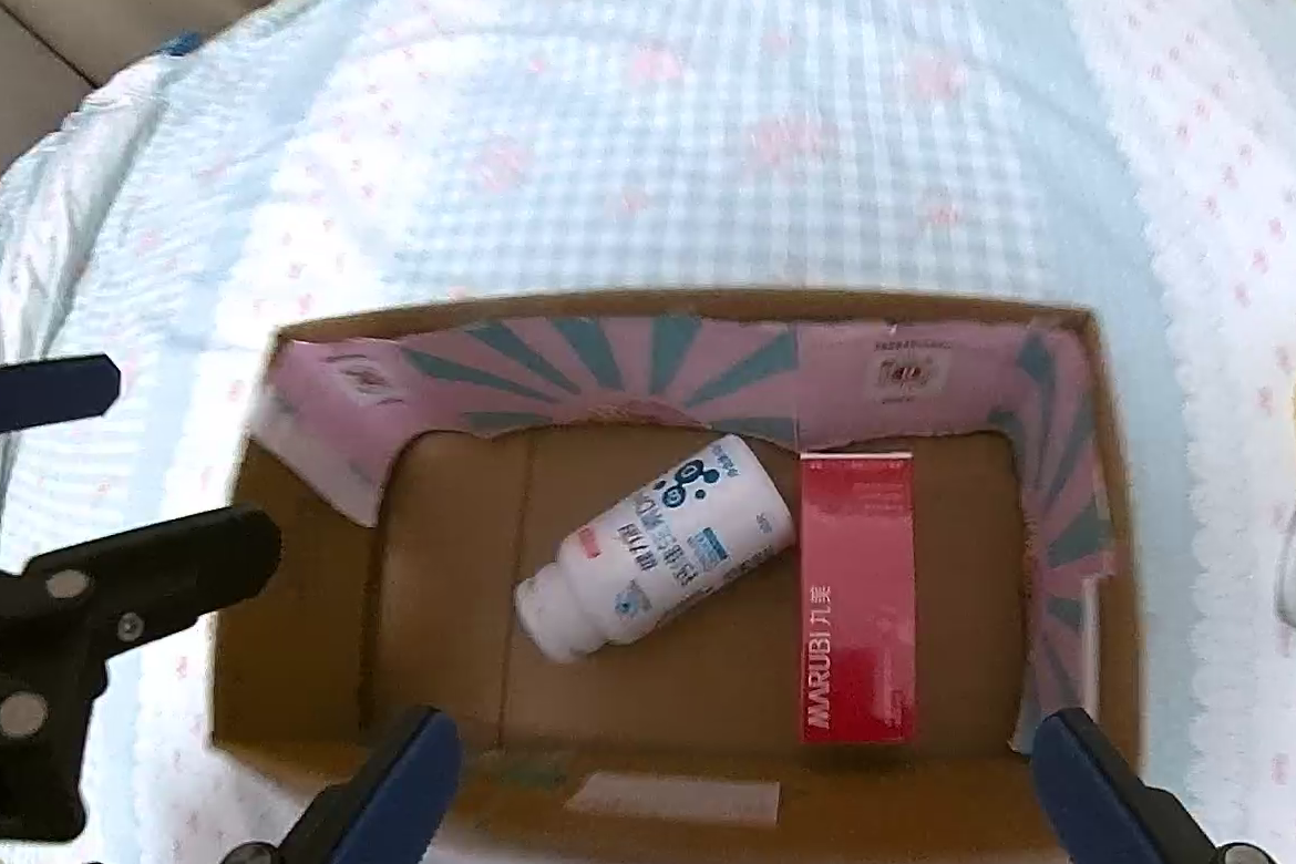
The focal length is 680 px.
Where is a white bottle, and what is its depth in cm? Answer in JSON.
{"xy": [657, 547], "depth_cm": 22.0}
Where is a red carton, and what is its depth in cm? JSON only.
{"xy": [859, 597], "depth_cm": 21.1}
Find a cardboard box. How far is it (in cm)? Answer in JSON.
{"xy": [1111, 564], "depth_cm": 16.4}
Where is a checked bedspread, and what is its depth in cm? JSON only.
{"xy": [740, 132], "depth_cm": 29.9}
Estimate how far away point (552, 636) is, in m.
0.226
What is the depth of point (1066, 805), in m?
0.089
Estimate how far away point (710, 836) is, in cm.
15.6
